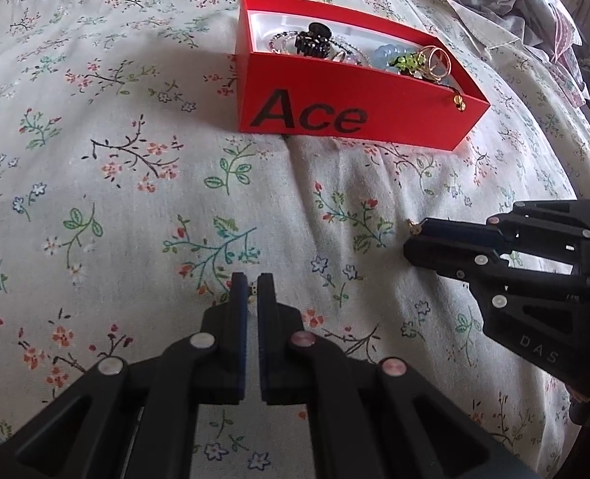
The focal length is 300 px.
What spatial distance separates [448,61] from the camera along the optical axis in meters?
0.19

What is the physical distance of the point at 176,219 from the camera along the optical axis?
13.5cm

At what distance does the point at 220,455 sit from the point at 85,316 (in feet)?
0.28

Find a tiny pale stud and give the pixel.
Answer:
(253, 288)

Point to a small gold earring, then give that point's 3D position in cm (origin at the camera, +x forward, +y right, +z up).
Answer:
(412, 223), at (16.5, 7.0, 0.8)

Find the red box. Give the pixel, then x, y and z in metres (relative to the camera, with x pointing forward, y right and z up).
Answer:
[359,118], at (0.169, 0.042, 0.073)

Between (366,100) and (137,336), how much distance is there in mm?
171

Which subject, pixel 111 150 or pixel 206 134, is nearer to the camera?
pixel 111 150

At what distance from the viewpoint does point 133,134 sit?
14.3 centimetres

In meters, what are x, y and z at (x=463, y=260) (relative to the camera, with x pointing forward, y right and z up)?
(0.128, 0.083, -0.012)

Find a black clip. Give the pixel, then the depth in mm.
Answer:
[313, 44], 156 mm

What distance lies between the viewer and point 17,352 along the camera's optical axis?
81 millimetres

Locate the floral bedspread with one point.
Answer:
(71, 146)

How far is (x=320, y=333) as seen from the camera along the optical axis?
0.13m

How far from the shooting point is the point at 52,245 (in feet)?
0.35

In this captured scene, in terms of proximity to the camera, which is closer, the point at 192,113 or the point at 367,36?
the point at 192,113

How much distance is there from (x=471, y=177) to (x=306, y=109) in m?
0.15

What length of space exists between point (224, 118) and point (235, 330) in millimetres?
136

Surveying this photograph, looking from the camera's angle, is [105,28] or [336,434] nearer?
[336,434]

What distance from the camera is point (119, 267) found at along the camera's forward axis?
0.12 metres

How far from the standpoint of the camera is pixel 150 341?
110 millimetres

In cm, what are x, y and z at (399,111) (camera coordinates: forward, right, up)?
(16.6, 6.8, 7.8)
